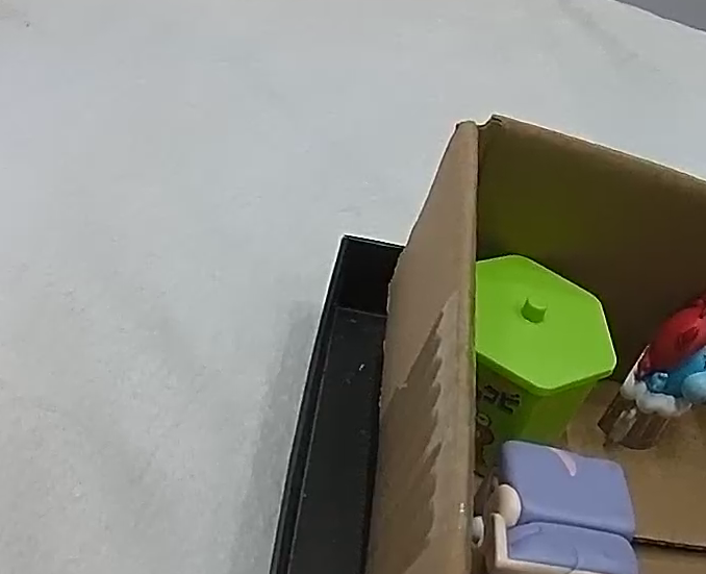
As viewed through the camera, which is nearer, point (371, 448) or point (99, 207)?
point (371, 448)

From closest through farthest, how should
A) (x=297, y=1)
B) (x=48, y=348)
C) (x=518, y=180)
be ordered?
(x=518, y=180)
(x=48, y=348)
(x=297, y=1)

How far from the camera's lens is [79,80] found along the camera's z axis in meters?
0.378

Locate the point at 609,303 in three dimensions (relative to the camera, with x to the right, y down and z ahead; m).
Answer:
(0.085, 0.004, 0.251)

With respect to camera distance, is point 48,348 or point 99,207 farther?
point 99,207

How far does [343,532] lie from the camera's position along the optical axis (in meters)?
0.221

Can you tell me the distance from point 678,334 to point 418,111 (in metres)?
0.212

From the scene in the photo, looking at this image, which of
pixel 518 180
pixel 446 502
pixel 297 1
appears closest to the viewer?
pixel 446 502

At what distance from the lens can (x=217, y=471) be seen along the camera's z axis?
23.6 cm

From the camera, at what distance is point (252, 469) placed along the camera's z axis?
23.8cm

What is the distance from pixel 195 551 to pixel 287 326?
9.4cm

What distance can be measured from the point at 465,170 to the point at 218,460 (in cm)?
11.8

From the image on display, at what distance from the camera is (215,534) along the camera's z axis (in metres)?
0.220

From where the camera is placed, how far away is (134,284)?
28.5 centimetres

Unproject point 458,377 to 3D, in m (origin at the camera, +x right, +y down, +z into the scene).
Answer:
(0.021, 0.018, 0.151)

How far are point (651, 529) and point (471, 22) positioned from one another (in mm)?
364

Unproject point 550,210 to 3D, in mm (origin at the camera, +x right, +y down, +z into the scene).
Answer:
(59, -24, 231)

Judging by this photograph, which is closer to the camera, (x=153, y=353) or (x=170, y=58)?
(x=153, y=353)

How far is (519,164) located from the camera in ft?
0.725

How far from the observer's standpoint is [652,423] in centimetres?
24.6

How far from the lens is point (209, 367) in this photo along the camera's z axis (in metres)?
0.264

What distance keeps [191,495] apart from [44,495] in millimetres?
46

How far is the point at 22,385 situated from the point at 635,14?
52.3 cm
